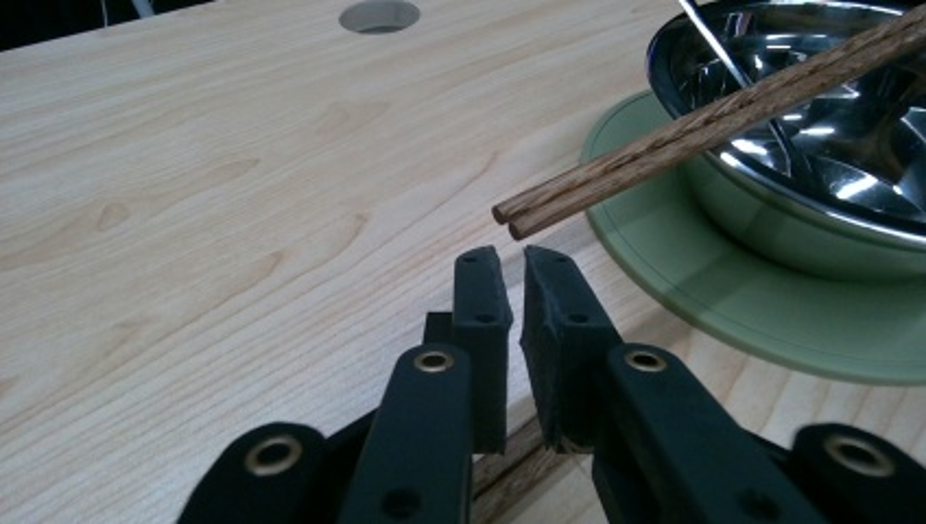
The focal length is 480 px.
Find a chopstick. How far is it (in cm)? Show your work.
Position in the image: (702, 129)
Edges: (706, 104), (723, 140)
Size in the image = √((723 - 706)² + (140 - 104)²) = 40 px
True size ≈ 1.0 cm
Distance = focal length × true size / size in the image = 480 × 1.0 / 40 = 12.0 cm
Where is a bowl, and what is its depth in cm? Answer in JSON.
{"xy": [830, 221], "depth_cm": 11.5}
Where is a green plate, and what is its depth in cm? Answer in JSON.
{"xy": [839, 330], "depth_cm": 14.5}
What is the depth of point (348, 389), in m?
0.139
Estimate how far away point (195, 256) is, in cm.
17.3
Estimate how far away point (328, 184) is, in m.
0.197
